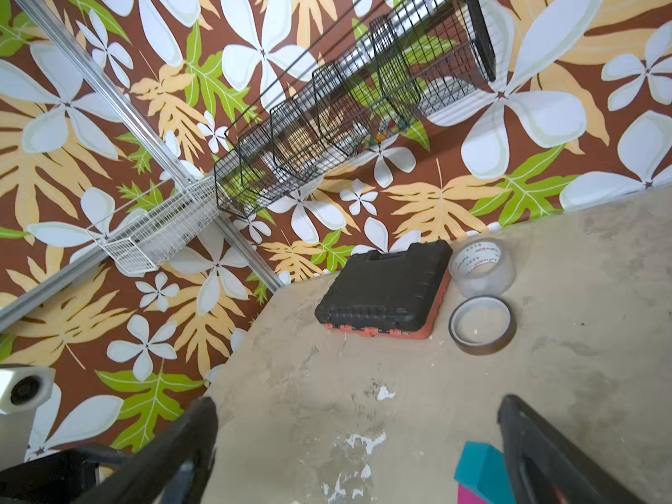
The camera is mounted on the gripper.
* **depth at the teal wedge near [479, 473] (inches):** 8
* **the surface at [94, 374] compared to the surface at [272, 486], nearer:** surface at [272, 486]
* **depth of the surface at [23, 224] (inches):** 25
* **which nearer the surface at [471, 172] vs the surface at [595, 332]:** surface at [595, 332]
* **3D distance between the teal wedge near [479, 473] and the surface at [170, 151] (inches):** 38
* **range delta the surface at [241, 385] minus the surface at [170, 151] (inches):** -6
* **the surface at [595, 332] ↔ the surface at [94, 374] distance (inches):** 37
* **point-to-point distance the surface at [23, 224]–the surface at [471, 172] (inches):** 36
